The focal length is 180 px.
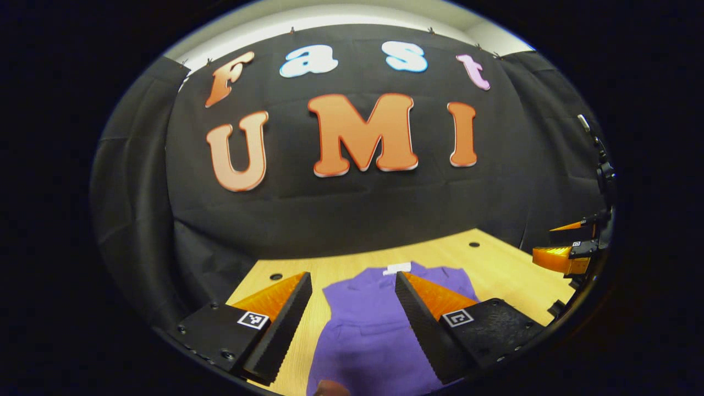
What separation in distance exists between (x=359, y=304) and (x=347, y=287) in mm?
91

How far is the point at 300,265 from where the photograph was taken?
699 millimetres

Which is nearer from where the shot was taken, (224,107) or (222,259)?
(224,107)

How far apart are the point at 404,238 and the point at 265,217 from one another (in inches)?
23.70

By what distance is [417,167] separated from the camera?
0.613m

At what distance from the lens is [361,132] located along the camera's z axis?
546mm

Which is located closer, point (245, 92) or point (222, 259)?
point (245, 92)

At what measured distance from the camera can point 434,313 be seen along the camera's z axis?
7.5cm

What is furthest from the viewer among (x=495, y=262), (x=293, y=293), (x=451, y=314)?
(x=495, y=262)

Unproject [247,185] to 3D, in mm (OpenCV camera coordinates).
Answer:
(-411, -74, 610)

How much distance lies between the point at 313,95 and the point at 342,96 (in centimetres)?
10.6

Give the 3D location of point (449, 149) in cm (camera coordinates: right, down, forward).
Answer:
(38.2, -23.2, 58.8)

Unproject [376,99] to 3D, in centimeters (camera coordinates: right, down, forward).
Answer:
(8.6, -40.0, 51.0)

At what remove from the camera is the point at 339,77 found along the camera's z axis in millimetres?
486

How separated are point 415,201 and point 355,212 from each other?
0.799ft

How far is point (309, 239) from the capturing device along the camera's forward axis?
0.706m

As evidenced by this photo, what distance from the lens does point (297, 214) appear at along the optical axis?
25.95 inches

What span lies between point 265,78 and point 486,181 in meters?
1.098

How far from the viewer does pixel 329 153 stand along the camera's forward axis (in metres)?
0.573

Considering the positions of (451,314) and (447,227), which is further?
(447,227)

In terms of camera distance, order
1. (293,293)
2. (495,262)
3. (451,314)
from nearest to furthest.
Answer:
(451,314) < (293,293) < (495,262)

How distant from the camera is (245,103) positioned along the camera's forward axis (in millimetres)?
507

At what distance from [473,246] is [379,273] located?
469mm
